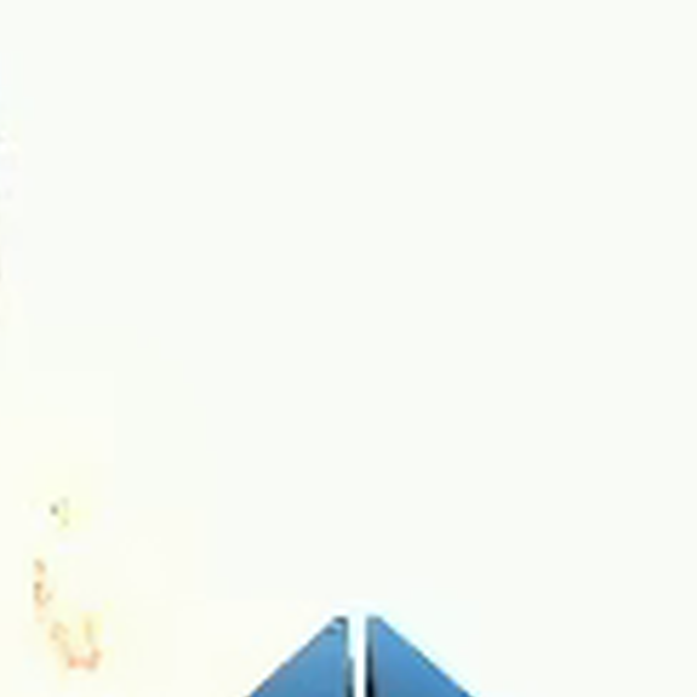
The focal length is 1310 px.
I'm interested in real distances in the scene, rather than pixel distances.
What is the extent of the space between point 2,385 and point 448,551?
0.439 ft

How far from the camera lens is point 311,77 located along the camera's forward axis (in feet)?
1.120

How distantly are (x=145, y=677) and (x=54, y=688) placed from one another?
3.0 centimetres

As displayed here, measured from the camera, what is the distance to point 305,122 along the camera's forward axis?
34.3 cm

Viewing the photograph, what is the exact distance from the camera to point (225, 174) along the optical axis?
0.348 metres

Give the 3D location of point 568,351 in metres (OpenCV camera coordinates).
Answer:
(0.056, 0.001, 0.337)

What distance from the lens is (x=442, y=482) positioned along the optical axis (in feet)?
1.142

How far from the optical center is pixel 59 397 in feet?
1.202

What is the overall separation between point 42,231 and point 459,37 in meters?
0.122

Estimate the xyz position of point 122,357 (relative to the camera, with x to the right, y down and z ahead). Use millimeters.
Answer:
(-62, 2, 361)

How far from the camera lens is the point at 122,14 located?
0.348 m

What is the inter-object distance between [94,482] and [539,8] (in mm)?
173

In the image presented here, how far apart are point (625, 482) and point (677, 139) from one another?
0.280ft

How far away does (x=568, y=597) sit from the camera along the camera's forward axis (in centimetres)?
34.2

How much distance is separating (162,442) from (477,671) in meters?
0.107

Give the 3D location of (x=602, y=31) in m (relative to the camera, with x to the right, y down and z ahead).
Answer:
(0.062, -0.077, 0.332)

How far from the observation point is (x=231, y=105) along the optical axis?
34.6cm

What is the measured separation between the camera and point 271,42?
34.1cm
